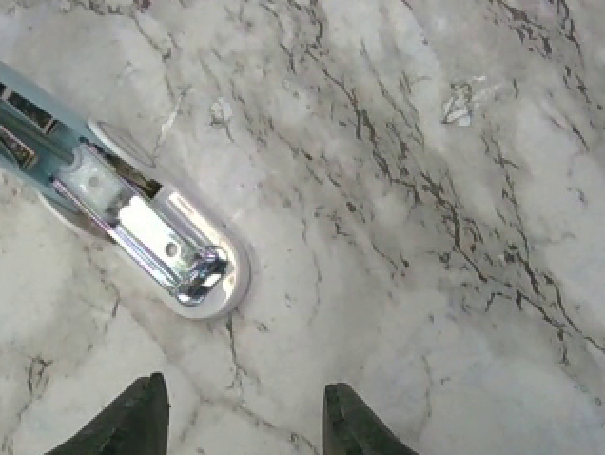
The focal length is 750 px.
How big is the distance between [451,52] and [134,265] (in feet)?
0.347

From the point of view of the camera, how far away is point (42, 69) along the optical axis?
0.808ft

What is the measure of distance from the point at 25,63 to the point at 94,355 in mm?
99

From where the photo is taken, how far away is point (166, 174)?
22.9cm

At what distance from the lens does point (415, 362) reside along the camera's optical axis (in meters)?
0.203

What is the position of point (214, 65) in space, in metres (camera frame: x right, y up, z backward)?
(-0.027, 0.048, -0.229)

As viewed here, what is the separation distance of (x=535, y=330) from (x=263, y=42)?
113 mm

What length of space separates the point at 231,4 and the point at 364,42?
0.043m

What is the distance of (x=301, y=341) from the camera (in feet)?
0.697

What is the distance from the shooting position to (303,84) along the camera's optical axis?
0.221m

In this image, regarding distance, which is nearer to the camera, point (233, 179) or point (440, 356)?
point (440, 356)

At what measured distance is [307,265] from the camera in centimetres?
21.4

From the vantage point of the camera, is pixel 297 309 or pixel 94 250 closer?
pixel 297 309

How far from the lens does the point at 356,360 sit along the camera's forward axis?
0.681 ft

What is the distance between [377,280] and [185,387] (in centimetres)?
6.6

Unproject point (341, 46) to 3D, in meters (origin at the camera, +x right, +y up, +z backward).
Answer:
(0.011, 0.051, -0.219)

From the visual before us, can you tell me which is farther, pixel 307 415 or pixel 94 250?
pixel 94 250

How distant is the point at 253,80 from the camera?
0.225 metres

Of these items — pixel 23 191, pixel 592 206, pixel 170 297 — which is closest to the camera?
pixel 592 206

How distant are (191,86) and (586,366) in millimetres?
138

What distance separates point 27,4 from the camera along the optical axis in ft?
0.822

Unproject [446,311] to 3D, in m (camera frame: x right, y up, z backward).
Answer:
(0.039, -0.023, -0.203)

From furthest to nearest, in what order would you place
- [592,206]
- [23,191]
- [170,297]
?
[23,191] > [170,297] > [592,206]
